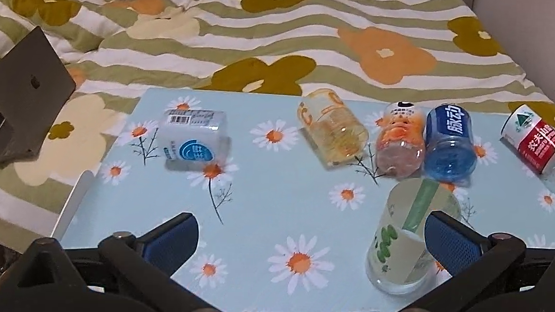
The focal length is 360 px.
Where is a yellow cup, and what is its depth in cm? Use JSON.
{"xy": [333, 131], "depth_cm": 39.9}
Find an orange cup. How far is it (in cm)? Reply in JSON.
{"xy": [399, 138], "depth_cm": 38.7}
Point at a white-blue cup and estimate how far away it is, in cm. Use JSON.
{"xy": [193, 138], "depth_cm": 37.5}
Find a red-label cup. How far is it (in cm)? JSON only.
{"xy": [540, 146], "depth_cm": 41.5}
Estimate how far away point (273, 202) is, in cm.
38.1
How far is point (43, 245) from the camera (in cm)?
7.6
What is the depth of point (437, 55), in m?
0.992
